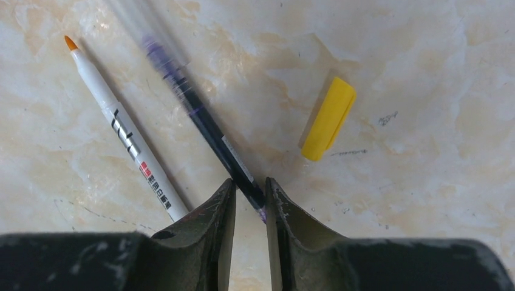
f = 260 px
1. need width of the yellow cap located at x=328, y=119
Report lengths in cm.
1.4 cm
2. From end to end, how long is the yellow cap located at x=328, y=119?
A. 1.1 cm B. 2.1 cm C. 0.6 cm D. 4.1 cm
D
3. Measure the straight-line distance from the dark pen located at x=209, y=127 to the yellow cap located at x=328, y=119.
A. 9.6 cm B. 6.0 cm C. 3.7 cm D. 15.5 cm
B
